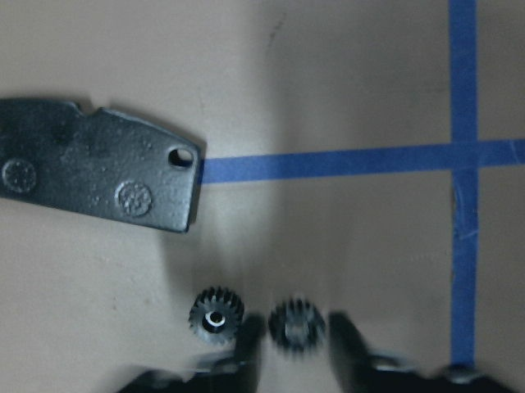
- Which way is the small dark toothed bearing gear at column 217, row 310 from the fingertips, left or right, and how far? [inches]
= left: 1.2
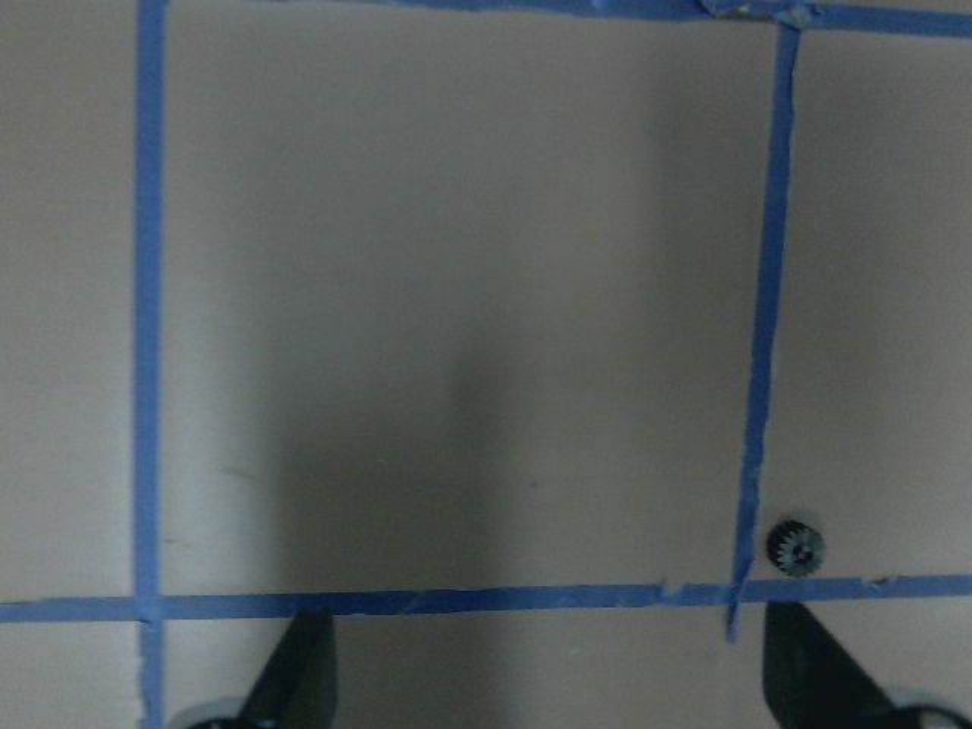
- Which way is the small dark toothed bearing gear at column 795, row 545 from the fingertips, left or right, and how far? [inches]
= right: 4.6
